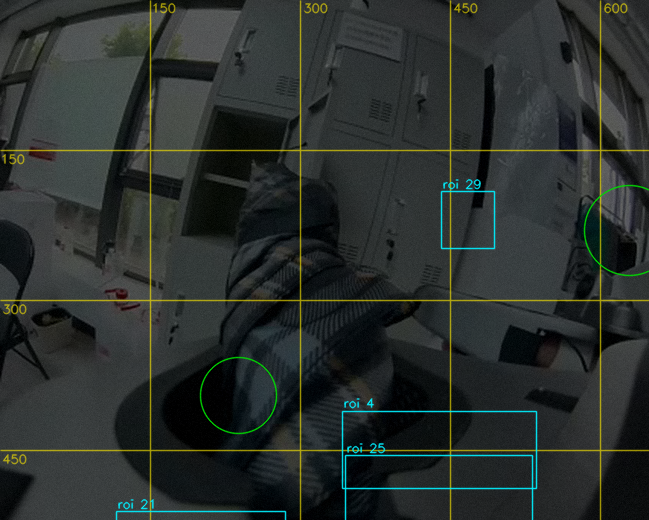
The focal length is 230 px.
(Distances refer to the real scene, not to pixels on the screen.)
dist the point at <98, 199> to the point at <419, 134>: 217.5 cm
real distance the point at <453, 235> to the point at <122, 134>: 204.4 cm
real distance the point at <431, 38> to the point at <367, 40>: 26.5 cm
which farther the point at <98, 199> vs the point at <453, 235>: the point at <98, 199>
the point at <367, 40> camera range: 56.5 cm
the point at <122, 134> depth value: 109.4 cm
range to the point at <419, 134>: 65.8 cm
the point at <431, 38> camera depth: 58.9 cm
